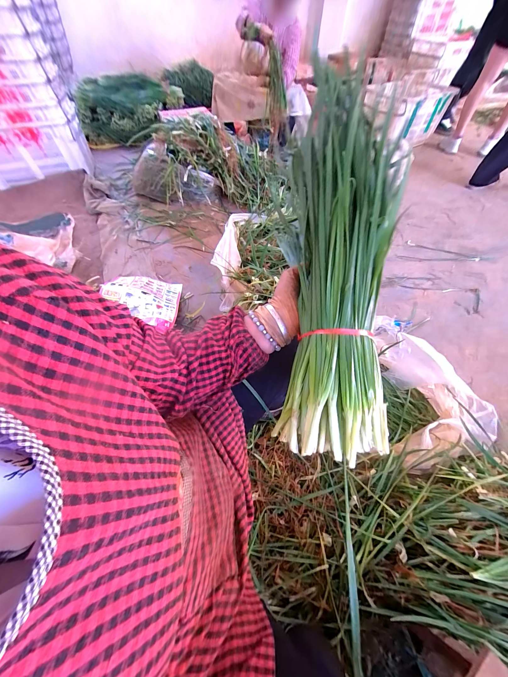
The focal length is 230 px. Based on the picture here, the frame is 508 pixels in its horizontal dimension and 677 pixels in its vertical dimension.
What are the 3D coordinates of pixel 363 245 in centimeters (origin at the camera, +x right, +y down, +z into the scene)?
(12.6, -10.7, 26.8)

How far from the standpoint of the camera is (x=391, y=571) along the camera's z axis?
0.51m

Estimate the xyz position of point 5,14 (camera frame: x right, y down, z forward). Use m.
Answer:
(-1.291, -1.679, 1.205)

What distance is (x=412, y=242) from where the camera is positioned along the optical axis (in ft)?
4.63

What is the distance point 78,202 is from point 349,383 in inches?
86.75

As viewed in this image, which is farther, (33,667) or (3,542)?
(3,542)

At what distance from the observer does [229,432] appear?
0.40 meters

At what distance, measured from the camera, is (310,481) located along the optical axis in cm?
62.7

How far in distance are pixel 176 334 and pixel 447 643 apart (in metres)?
0.68

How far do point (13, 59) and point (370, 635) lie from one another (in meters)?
2.86

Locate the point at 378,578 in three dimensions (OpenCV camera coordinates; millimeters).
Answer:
(271, 522, 505)

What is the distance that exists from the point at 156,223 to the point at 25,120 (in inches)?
39.48

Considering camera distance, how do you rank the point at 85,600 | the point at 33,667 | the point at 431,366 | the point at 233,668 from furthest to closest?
the point at 431,366, the point at 233,668, the point at 85,600, the point at 33,667

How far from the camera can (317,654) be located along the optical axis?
18.27 inches

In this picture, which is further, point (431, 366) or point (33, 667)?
point (431, 366)

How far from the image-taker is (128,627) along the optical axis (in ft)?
0.46

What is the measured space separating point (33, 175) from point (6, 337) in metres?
2.43

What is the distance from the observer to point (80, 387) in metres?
0.16

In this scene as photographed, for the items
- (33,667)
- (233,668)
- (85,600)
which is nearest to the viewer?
(33,667)

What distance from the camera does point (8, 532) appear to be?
0.422 feet

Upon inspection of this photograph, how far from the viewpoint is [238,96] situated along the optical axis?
5.901 feet

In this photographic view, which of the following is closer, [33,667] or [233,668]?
[33,667]

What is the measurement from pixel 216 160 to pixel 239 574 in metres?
1.78
